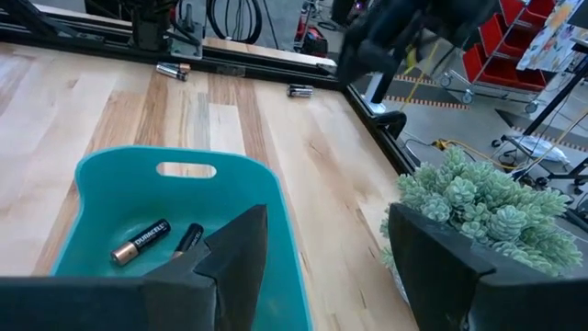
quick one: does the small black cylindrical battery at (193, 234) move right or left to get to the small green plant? Right.
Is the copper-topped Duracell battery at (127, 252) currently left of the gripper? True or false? True.
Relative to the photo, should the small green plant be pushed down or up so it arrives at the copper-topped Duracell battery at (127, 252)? Down.
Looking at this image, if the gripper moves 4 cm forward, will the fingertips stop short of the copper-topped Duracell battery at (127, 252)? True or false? True.
